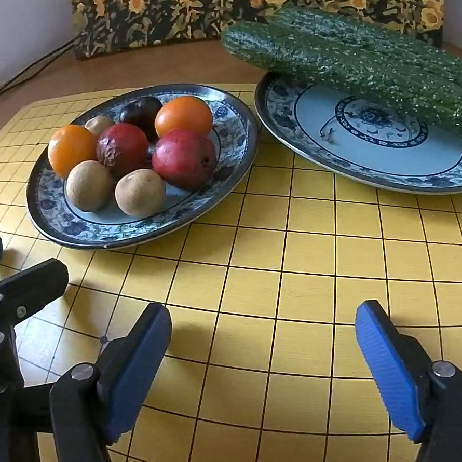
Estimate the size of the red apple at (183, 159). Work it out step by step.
Actual span ~ 2.7 cm
Edge pixels: (171, 183), (197, 133)
Span in pixels = sqrt((197 - 171)**2 + (183 - 133)**2) = 56 px
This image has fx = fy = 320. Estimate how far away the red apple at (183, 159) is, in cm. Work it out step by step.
Distance = focal length * actual span / span in pixels = 320 * 2.7 / 56 = 15.4 cm
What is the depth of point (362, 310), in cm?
10.8
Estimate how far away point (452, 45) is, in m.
0.351
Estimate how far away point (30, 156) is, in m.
0.200
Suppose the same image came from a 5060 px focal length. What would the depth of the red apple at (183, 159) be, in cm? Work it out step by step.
Distance = focal length * actual span / span in pixels = 5060 * 2.7 / 56 = 244.0 cm
